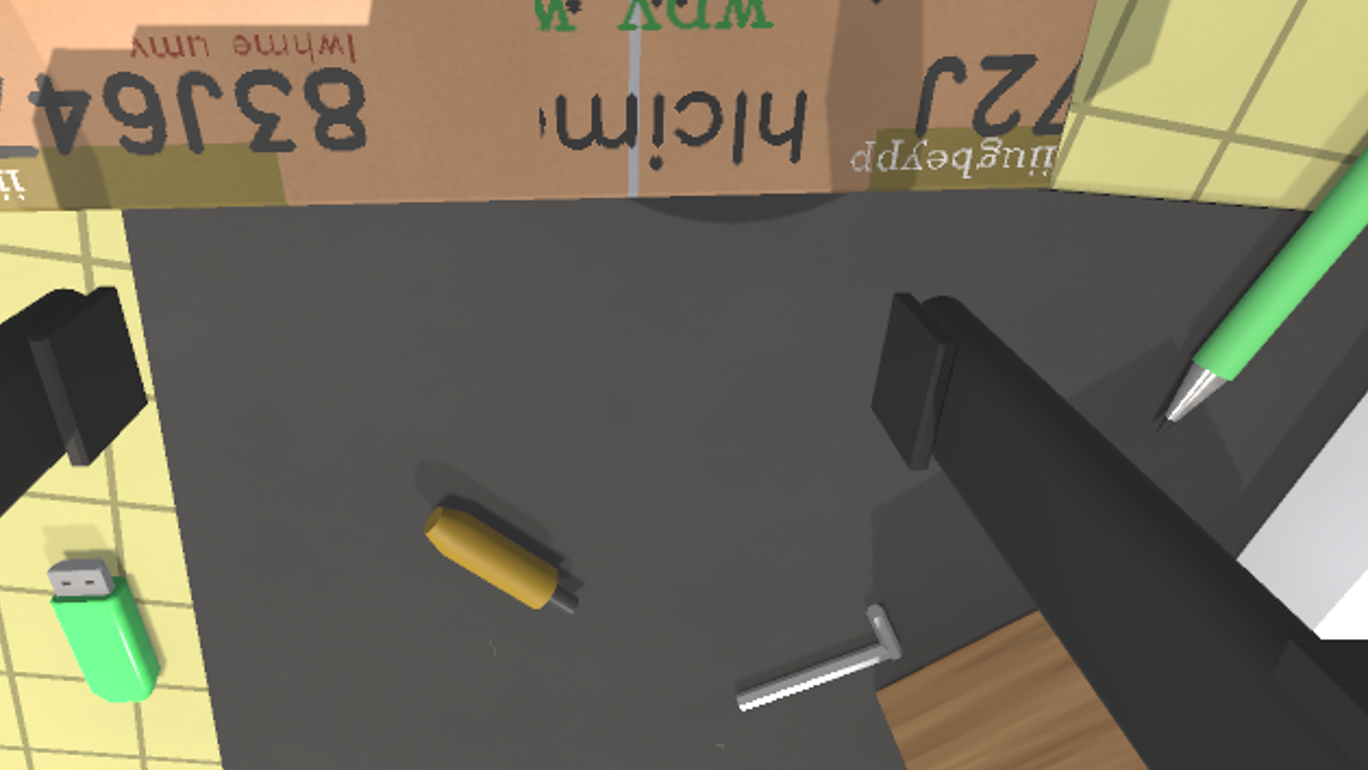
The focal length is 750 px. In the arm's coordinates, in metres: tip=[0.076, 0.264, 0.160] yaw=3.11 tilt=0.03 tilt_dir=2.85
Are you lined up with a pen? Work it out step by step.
Pen: pixel (1353, 201)
Where the gripper would land: (528, 193)
Gap right in the image ≈ 0.180 m
Gap up in the image ≈ 0.002 m
Image right, in the arm's axes = (cos(yaw), sin(yaw)) = (cos(3.11), sin(3.11)) = (-1.000, 0.032)
Image up, in the arm's axes = (-sin(yaw), cos(yaw)) = (-0.032, -1.000)
Move = gap right * image right + gap up * image up = 0.180 * (-1.000, 0.032) + 0.002 * (-0.032, -1.000) = (-0.180, 0.004) m
Goal = tip + move = (0.076, 0.264) + (-0.180, 0.004) = (-0.104, 0.268) m
Distance to move = sqrt((-0.180)^2 + 0.004^2) = 0.180 m
Lined up (within 0.02 m)? 0.180 >= 0.02, so no
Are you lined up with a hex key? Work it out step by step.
Hex key: pixel (829, 668)
Where the gripper would land: (528, 193)
Gap right in the image ≈ 0.089 m
Gap up in the image ≈ -0.148 m
Image right, in the arm's axes = (cos(yaw), sin(yaw)) = (cos(3.11), sin(3.11)) = (-1.000, 0.032)
Image up, in the arm's axes = (-sin(yaw), cos(yaw)) = (-0.032, -1.000)
Move = gap right * image right + gap up * image up = 0.089 * (-1.000, 0.032) + (-0.148) * (-0.032, -1.000) = (-0.084, 0.151) m
Goal = tip + move = (0.076, 0.264) + (-0.084, 0.151) = (-0.008, 0.415) m
Distance to move = sqrt((-0.084)^2 + 0.151^2) = 0.173 m
Lined up (within 0.02 m)? 0.173 >= 0.02, so no
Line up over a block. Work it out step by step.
Block: pixel (1016, 736)
Where the gripper would land: (528, 193)
Gap right in the image ≈ 0.131 m
Gap up in the image ≈ -0.143 m
Image right, in the arm's axes = (cos(yaw), sin(yaw)) = (cos(3.11), sin(3.11)) = (-1.000, 0.032)
Image up, in the arm's axes = (-sin(yaw), cos(yaw)) = (-0.032, -1.000)
Move = gap right * image right + gap up * image up = 0.131 * (-1.000, 0.032) + (-0.143) * (-0.032, -1.000) = (-0.126, 0.147) m
Goal = tip + move = (0.076, 0.264) + (-0.126, 0.147) = (-0.050, 0.411) m
Distance to move = sqrt((-0.126)^2 + 0.147^2) = 0.194 m
Lined up already (within 0.02 m)? 0.194 >= 0.02, so no
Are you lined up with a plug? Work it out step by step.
Plug: pixel (496, 560)
Where the gripper would land: (528, 193)
Gap right in the image ≈ -0.010 m
Gap up in the image ≈ -0.095 m
Image right, in the arm's axes = (cos(yaw), sin(yaw)) = (cos(3.11), sin(3.11)) = (-1.000, 0.032)
Image up, in the arm's axes = (-sin(yaw), cos(yaw)) = (-0.032, -1.000)
Move = gap right * image right + gap up * image up = -0.010 * (-1.000, 0.032) + (-0.095) * (-0.032, -1.000) = (0.013, 0.095) m
Goal = tip + move = (0.076, 0.264) + (0.013, 0.095) = (0.089, 0.359) m
Distance to move = sqrt(0.013^2 + 0.095^2) = 0.096 m
Lined up (within 0.02 m)? 0.096 >= 0.02, so no
